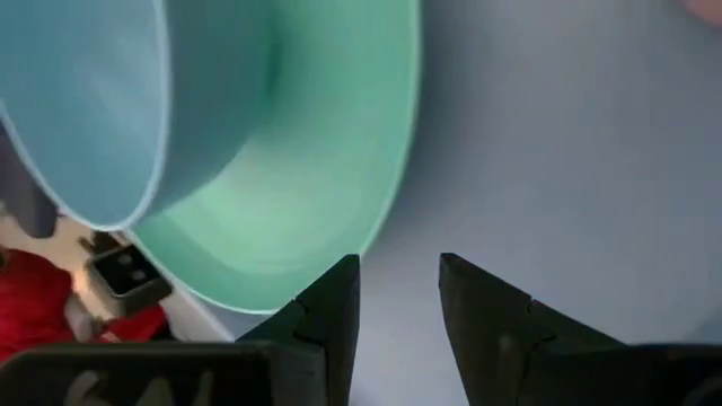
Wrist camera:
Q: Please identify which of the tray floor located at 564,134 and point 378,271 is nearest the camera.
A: Out of the tray floor located at 564,134 and point 378,271, closest to the camera is the tray floor located at 564,134.
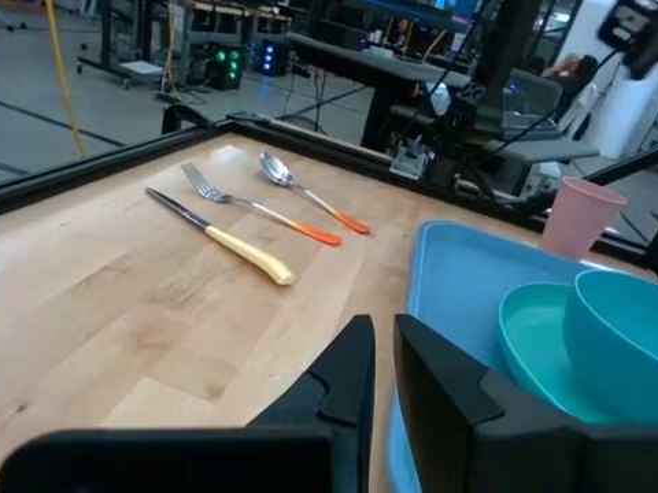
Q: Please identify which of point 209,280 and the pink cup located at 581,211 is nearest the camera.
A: Out of point 209,280 and the pink cup located at 581,211, closest to the camera is point 209,280.
